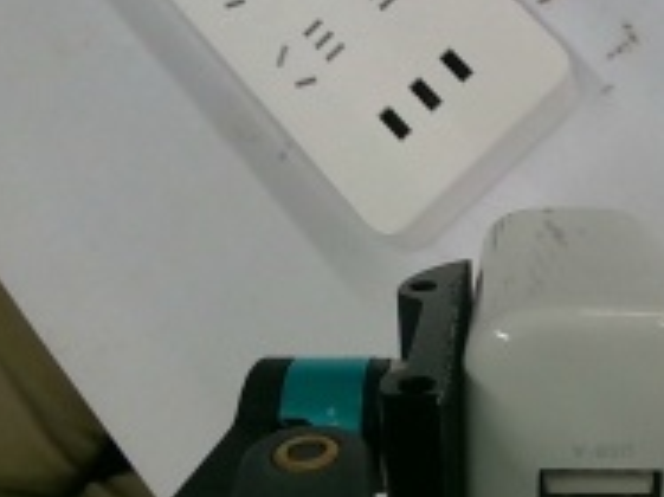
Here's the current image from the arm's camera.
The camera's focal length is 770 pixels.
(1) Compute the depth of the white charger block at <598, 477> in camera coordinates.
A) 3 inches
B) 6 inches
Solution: A) 3 inches
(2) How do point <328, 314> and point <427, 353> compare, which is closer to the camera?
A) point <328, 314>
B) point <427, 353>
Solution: B) point <427, 353>
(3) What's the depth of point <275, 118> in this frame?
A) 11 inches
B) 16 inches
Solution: A) 11 inches
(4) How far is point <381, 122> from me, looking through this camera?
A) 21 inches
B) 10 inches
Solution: B) 10 inches
